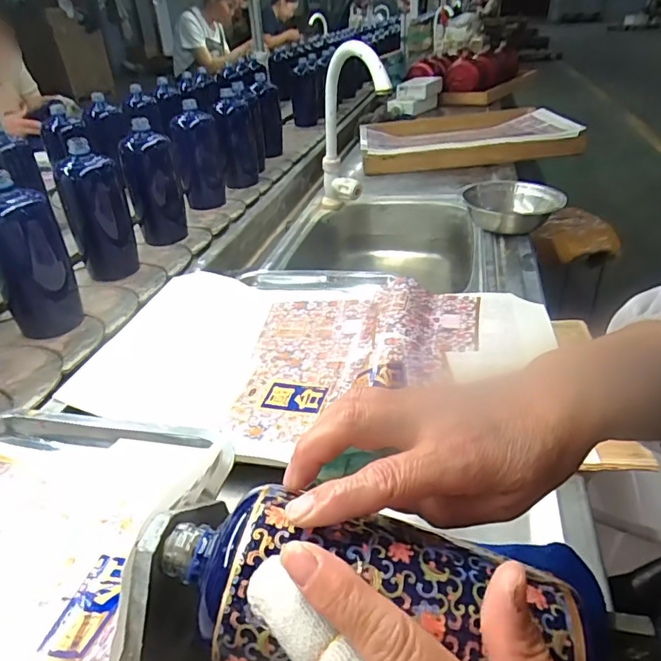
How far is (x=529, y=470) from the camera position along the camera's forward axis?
22.5cm

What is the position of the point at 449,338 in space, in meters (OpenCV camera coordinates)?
(0.137, 0.009, 0.575)

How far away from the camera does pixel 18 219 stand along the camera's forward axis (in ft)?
1.85

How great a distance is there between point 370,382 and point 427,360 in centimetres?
7.9

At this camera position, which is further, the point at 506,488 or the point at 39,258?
the point at 39,258

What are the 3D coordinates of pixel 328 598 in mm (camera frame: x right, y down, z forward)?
(-1, 93, 173)

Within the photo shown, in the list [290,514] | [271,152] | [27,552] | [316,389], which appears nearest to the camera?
[290,514]

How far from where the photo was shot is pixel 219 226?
2.869ft

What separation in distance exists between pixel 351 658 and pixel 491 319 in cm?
48.9

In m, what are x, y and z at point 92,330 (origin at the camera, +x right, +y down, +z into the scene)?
(-0.296, 0.000, 0.623)

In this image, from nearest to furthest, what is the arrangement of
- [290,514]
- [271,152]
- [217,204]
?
[290,514] < [217,204] < [271,152]

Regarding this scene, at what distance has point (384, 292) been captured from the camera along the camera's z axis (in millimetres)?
651

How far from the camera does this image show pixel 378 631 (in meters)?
0.17

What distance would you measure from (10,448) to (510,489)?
1.331 ft

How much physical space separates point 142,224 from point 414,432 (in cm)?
76.6

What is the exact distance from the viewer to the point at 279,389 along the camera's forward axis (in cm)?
52.2

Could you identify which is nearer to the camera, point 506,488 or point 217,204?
point 506,488

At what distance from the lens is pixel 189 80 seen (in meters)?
1.41

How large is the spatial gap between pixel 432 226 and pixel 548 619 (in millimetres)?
867

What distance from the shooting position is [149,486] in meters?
0.37

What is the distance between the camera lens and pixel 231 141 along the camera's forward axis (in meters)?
1.08

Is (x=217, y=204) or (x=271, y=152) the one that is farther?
(x=271, y=152)
